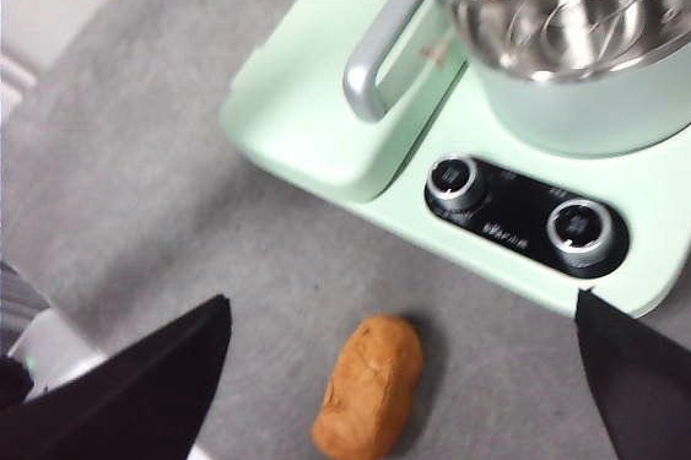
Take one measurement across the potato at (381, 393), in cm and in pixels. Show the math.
Actual size ~ 5.4 cm
Endpoints: (332, 376), (410, 404)
Size in pixels = sqrt((410 - 332)**2 + (404 - 376)**2) = 83 px
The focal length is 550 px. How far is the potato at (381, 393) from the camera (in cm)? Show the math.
Depth = focal length * actual size / size in pixels = 550 * 5.4 / 83 = 35.8 cm
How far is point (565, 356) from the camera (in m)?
0.348
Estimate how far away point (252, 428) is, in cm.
40.6
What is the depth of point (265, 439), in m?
0.399
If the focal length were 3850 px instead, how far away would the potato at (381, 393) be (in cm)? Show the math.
Depth = focal length * actual size / size in pixels = 3850 * 5.4 / 83 = 250.5 cm
